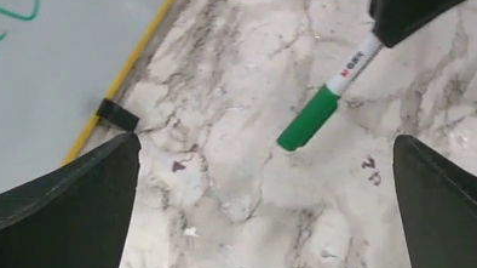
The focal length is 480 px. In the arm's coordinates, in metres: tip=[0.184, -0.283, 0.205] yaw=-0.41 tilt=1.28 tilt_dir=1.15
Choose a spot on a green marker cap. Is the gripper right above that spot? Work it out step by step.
Green marker cap: at (322, 104)
Going straight down, the gripper lands at: (269, 224)
Error right in the image ≈ 0.026 m
Error up in the image ≈ 0.042 m
Image right, in the arm's axes = (cos(yaw), sin(yaw)) = (cos(-0.41), sin(-0.41)) = (0.917, -0.399)
Image up, in the arm's axes = (-sin(yaw), cos(yaw)) = (0.399, 0.917)
Move = error right × image right + error up × image up = 0.026 × (0.917, -0.399) + 0.042 × (0.399, 0.917) = (0.041, 0.028) m
Goal = tip + move = (0.184, -0.283) + (0.041, 0.028) = (0.225, -0.255) m
Length of the move = √(0.041² + 0.028²) = 0.050 m
Lined up (within 0.02 m)? 0.050 ≥ 0.02, so no
